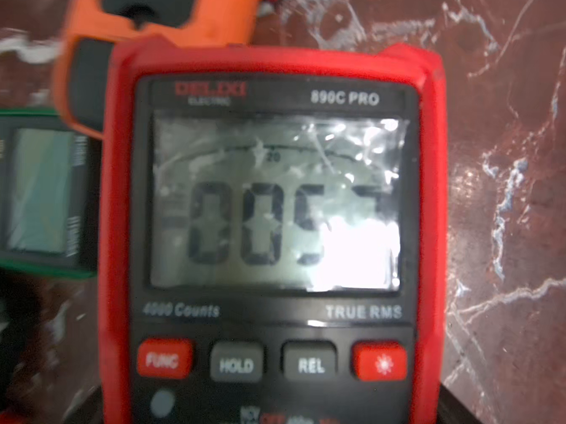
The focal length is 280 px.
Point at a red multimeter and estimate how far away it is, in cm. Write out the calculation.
Position in the image: (273, 183)
Opposite edges: (100, 244), (444, 251)
Size in the image = √((444 - 100)² + (251 - 244)²) = 344 px
Real size ≈ 7.4 cm
Depth = focal length · real size / size in the image = 280 · 7.4 / 344 = 6.0 cm
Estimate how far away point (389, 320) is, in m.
0.06
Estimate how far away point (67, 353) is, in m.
0.18
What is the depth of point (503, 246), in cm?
14.2
